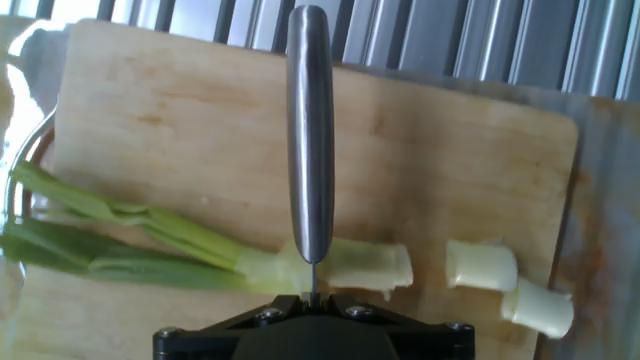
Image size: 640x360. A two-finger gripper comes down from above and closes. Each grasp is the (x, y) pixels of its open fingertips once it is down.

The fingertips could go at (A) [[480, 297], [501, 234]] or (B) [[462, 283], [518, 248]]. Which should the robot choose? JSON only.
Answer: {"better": "A", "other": "finger_hits_object"}

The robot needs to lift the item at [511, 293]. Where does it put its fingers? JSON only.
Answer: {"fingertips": [[501, 229], [526, 341]]}

